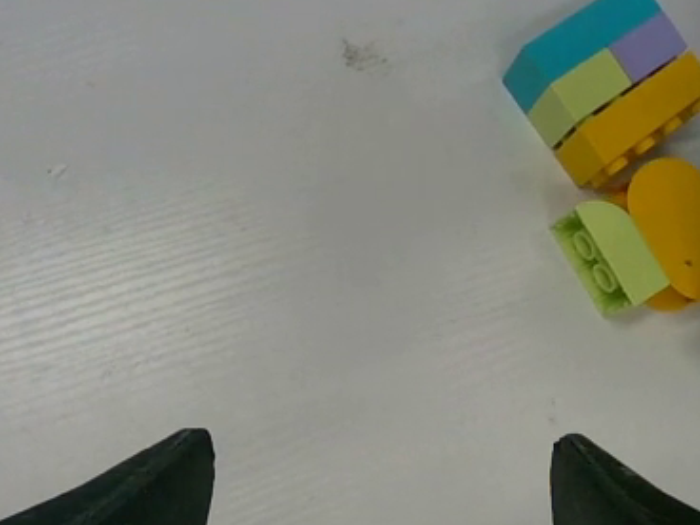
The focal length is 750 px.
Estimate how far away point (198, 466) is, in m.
0.141
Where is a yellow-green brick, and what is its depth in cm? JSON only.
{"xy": [598, 80], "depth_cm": 30.2}
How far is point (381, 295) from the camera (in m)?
0.311
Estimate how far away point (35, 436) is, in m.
0.285
